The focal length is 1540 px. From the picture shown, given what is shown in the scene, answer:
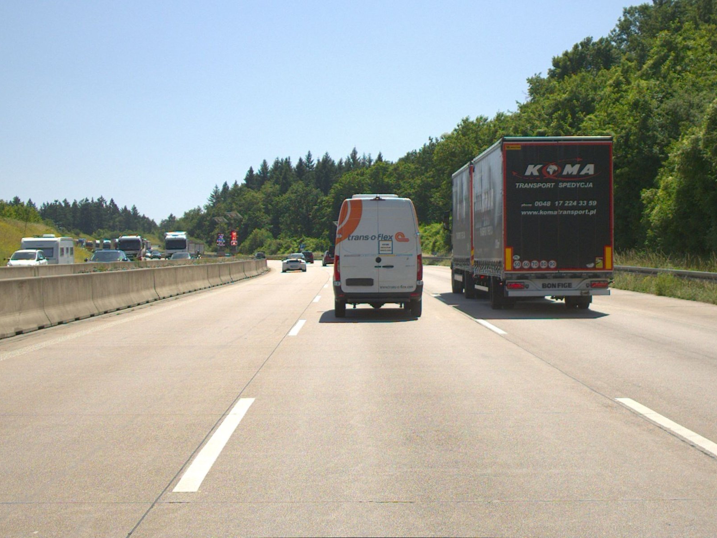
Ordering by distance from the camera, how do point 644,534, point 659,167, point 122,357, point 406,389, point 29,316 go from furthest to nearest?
1. point 659,167
2. point 29,316
3. point 122,357
4. point 406,389
5. point 644,534

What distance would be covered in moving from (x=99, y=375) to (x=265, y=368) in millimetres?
2190

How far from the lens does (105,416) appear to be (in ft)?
46.6

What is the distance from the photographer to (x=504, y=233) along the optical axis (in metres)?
38.1

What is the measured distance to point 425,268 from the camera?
3166 cm

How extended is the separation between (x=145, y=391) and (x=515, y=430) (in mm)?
5299

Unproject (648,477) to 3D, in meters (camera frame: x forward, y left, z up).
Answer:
(10.27, -1.94, -1.39)

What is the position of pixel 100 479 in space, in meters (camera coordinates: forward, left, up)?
(10.40, 1.74, -1.42)

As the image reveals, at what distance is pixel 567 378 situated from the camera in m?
18.1

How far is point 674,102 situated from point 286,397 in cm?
6201

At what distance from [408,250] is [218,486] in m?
21.6

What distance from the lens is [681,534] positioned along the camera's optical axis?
27.1ft

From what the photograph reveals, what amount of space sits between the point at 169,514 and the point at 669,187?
214ft

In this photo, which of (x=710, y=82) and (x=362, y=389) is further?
(x=710, y=82)

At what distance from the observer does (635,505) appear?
925cm

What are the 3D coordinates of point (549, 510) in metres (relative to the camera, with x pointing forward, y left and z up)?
(9.07, -1.13, -1.42)

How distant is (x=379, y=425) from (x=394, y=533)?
516 cm

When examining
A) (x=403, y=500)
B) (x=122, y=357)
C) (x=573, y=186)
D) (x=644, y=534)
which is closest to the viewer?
(x=644, y=534)

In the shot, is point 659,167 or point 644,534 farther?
point 659,167

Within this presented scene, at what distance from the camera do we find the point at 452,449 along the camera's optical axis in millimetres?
11778

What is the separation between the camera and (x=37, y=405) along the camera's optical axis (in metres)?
15.2

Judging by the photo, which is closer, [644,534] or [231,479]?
[644,534]

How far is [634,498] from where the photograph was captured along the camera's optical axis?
9.46 m
